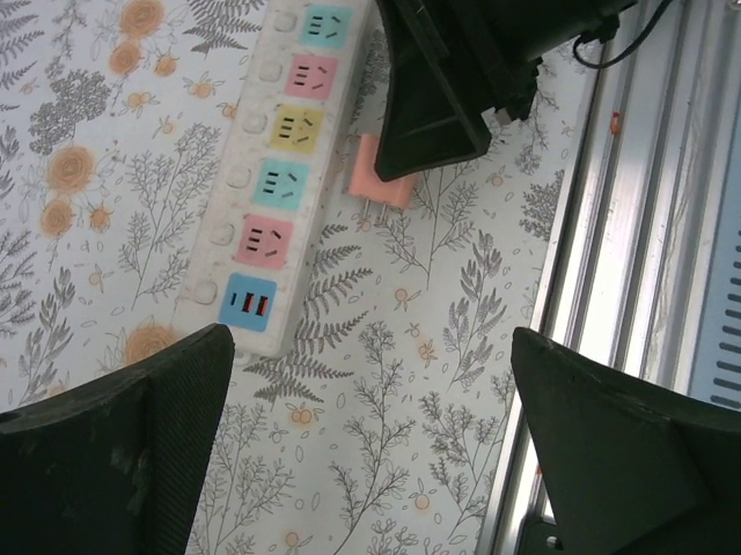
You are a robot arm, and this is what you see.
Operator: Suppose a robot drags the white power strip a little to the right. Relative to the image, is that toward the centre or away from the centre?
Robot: toward the centre
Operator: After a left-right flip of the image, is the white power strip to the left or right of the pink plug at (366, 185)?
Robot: right
